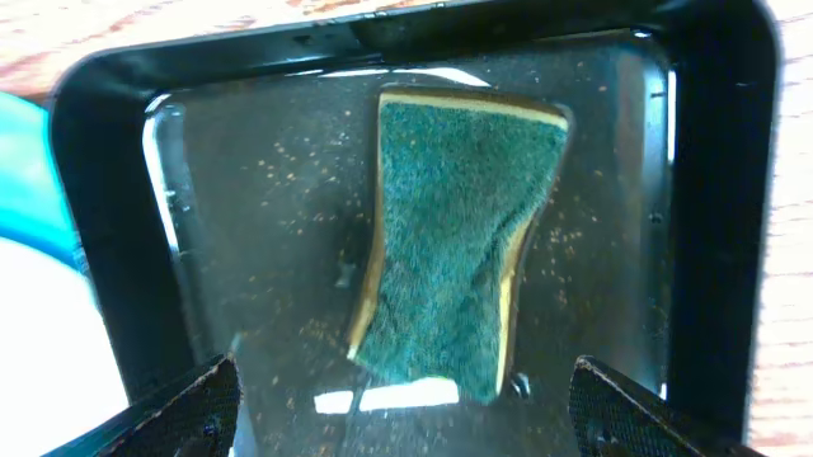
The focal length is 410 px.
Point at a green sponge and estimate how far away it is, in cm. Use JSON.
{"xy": [459, 241], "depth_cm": 12.4}
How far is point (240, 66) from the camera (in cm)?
12.7
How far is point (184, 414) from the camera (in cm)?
7.3
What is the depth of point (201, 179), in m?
0.15
